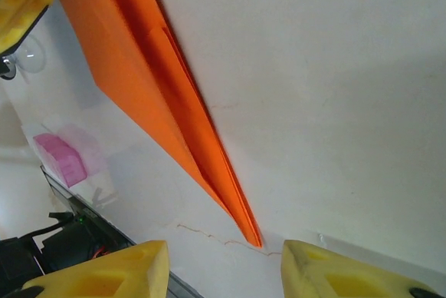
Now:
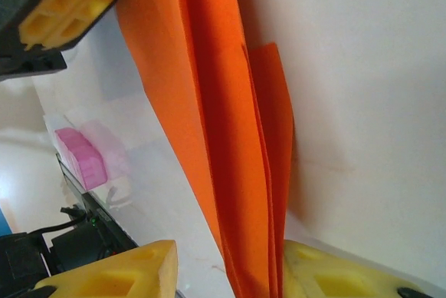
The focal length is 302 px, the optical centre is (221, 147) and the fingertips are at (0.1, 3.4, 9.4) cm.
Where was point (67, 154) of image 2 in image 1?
[47, 157]
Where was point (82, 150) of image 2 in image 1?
[60, 150]
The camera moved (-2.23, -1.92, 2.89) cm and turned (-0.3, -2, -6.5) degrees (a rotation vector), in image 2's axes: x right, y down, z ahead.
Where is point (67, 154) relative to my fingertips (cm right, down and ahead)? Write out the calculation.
Match in image 1: (47, 157)
Lens distortion: small
With the camera's turn undone = (47, 157) rotated by (0.3, 2, 6.5) degrees = (61, 136)
Parallax in y = 136 - 154 = -18 px
Pixels from centre = 136 - 147 = -11 px
Depth = (focal length * move down - pixels from centre * move ahead) / parallax = (302 * (-1.92) - (-11) * 2.89) / (-18) = (-579.84 - (-31.79)) / (-18) = -548.05 / (-18) = 30.4 cm
Right of the camera = (x - centre x) * depth / focal length = (67 - 221) * 30.4 / 302 = -15.5 cm
Down from the camera = (y - centre y) * depth / focal length = (154 - 147) * 30.4 / 302 = 0.7 cm
From the fingertips = (right, down, depth) - fingertips = (-15.5, 0.7, 30.4) - (0.1, 3.4, 9.4) = (-15.6, -2.7, 21.0) cm
Between the fingers? no
